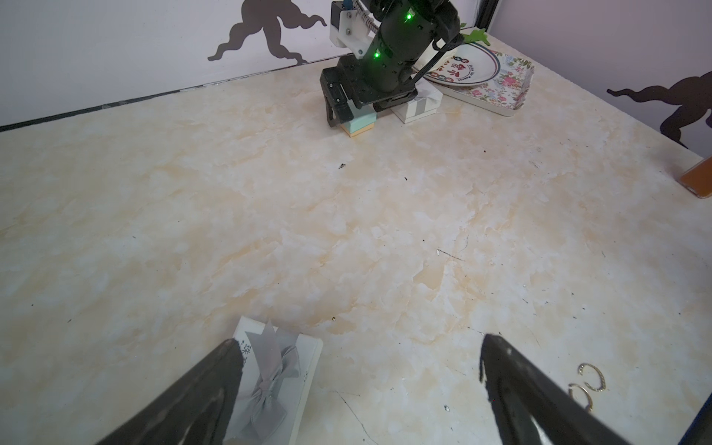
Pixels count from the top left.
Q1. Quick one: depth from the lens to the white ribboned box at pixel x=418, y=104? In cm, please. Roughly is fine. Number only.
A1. 42

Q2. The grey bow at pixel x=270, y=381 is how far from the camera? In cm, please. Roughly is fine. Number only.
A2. 19

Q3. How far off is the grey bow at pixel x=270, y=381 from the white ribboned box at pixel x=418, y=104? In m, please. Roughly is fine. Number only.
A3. 0.41

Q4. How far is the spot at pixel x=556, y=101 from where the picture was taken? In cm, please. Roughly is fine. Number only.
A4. 51

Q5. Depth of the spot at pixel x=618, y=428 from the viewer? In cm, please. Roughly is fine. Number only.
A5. 22

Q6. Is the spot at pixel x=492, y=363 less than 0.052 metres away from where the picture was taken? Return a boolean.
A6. False

